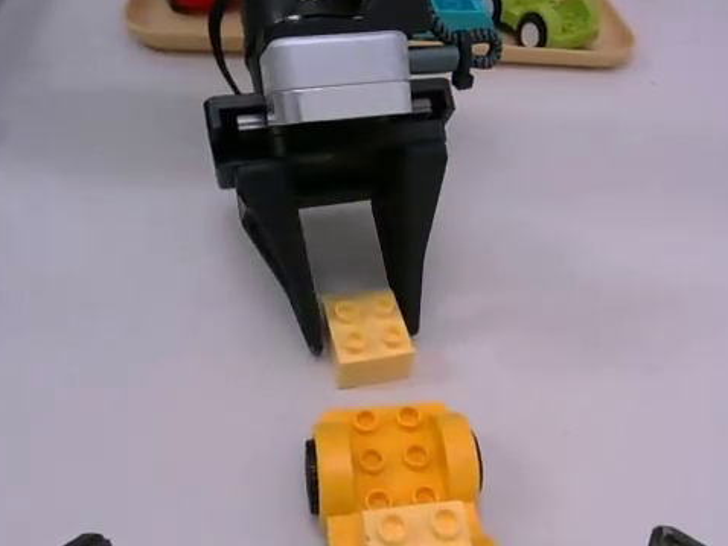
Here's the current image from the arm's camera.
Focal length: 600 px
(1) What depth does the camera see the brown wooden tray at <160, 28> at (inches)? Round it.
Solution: I'd estimate 17 in.
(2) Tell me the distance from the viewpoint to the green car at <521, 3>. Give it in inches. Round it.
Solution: About 17 in.
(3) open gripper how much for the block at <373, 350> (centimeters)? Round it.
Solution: 3 cm, roughly.
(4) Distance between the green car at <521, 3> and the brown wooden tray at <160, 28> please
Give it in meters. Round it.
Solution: Close to 0.26 m.
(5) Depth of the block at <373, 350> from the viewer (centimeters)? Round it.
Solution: Around 25 cm.
